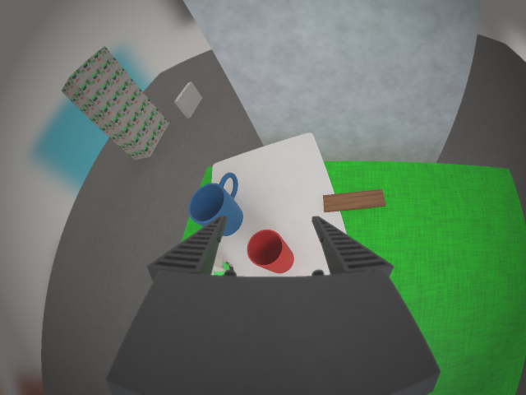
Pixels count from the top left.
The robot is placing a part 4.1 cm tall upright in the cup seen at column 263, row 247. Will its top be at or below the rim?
Yes
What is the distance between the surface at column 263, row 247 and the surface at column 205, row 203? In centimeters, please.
14.9
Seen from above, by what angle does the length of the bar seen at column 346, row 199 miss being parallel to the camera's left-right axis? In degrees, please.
4
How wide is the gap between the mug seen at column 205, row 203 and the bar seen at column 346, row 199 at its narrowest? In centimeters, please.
15.1
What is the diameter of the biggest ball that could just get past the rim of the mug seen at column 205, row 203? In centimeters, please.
7.0
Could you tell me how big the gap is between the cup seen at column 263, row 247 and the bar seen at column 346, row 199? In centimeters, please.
8.5
